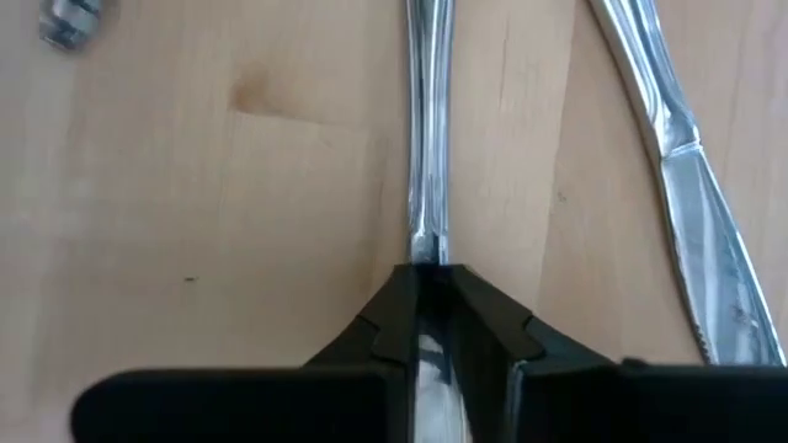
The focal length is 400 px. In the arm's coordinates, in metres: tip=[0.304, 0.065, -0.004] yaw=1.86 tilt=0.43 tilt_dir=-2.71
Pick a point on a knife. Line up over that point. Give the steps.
Knife: pixel (720, 288)
Where the gripper would land: (431, 285)
Error right in the image ≈ 0.078 m
Error up in the image ≈ 0.000 m
Image right, in the arm's axes = (cos(yaw), sin(yaw)) = (cos(1.86), sin(1.86)) = (-0.285, 0.958)
Image up, in the arm's axes = (-sin(yaw), cos(yaw)) = (-0.958, -0.285)
Move = error right * image right + error up * image up = 0.078 * (-0.285, 0.958) + 0.000 * (-0.958, -0.285) = (-0.022, 0.075) m
Target = tip + move = (0.304, 0.065) + (-0.022, 0.075) = (0.282, 0.140) m
Distance to move = sqrt((-0.022)^2 + 0.075^2) = 0.078 m
Lined up already (within 0.02 m)? 0.078 >= 0.02, so no
